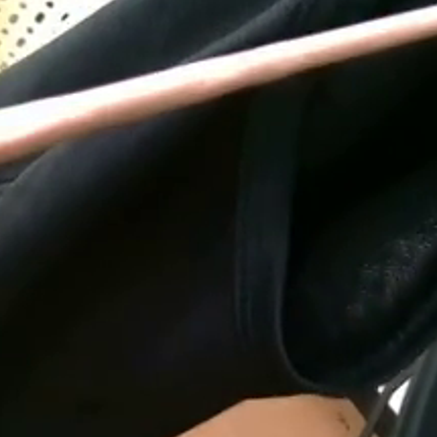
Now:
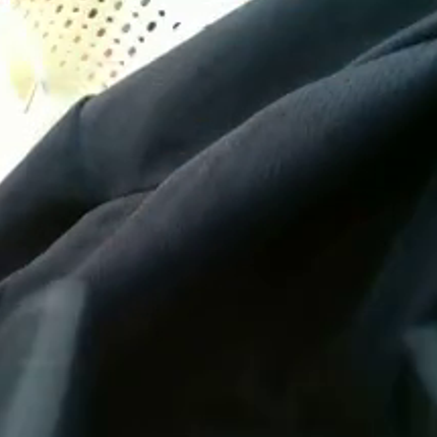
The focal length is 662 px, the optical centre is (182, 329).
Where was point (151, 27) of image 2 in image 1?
[39, 18]
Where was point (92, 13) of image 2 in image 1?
out of view
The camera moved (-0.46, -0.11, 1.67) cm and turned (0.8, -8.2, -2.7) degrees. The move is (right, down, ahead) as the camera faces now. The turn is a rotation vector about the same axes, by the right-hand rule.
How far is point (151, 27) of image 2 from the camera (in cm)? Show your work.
In image 1: (39, 18)
Lens distortion: small
With the camera's turn undone = (39, 18) rotated by (-0.8, 8.2, 2.7) degrees = (150, 31)
Disparity in y = 31 - 27 = 4 px, too small to triangulate
Estimated depth ≈ 114.6 cm
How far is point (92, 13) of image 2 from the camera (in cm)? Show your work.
In image 1: out of view, so can't triangulate
Estimated depth ≈ 112.2 cm
